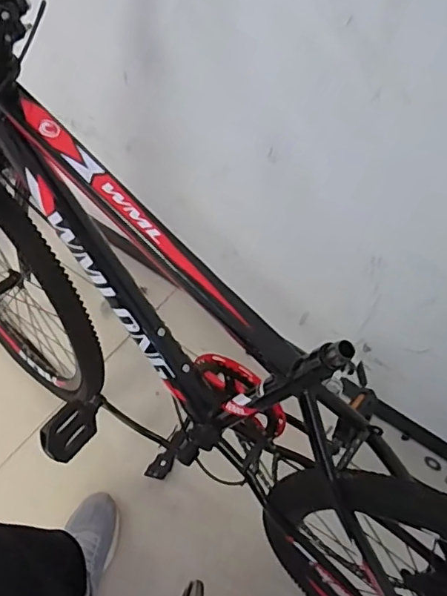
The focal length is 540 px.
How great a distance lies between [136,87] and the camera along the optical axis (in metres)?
0.975

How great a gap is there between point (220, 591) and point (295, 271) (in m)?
0.591

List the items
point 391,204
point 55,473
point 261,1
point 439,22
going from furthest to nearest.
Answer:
point 55,473, point 391,204, point 261,1, point 439,22

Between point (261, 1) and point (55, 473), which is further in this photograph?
point (55, 473)

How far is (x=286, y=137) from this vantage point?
32.83 inches

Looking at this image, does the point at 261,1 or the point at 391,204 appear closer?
the point at 261,1

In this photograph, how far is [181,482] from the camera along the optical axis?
98.5cm

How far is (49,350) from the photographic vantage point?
1046 millimetres

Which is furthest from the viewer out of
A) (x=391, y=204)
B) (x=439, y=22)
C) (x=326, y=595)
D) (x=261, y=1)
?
(x=326, y=595)

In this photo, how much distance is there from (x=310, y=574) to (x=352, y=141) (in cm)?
69.7

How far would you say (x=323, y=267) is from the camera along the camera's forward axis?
974mm

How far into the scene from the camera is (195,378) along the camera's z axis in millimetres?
741

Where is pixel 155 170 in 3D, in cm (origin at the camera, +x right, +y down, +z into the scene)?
(-13.6, -24.3, 106.7)

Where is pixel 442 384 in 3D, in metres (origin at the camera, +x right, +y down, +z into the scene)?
(0.398, 0.165, 1.037)

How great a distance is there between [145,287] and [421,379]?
62.9 centimetres

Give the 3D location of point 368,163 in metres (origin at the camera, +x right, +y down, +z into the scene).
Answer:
(0.191, -0.178, 0.790)

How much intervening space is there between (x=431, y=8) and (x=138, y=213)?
37.8 cm

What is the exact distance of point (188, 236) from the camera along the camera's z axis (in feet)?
3.616

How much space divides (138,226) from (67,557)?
484 millimetres

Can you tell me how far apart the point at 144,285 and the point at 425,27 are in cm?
79.4

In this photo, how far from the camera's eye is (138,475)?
0.997 metres

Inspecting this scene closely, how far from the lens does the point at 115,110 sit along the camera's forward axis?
1042 millimetres

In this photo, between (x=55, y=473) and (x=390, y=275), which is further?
(x=55, y=473)
